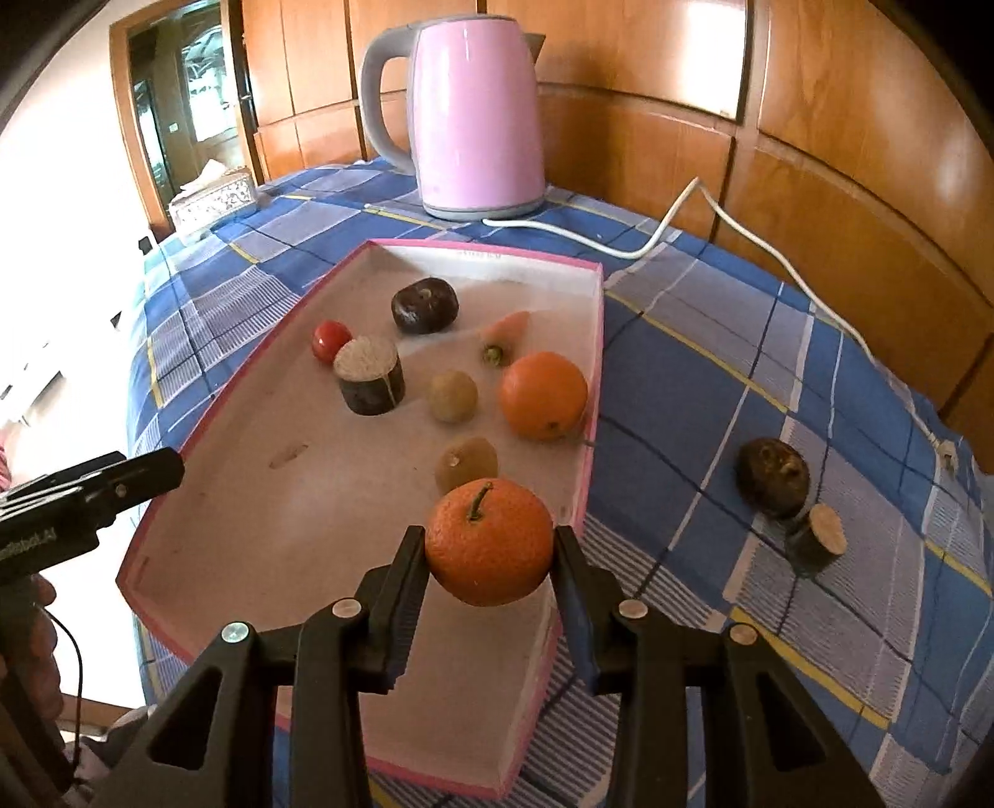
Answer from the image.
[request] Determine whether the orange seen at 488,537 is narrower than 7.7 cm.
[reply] Yes.
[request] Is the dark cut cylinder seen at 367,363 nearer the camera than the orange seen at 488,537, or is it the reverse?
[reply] orange
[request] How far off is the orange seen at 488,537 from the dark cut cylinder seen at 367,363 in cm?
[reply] 12.1
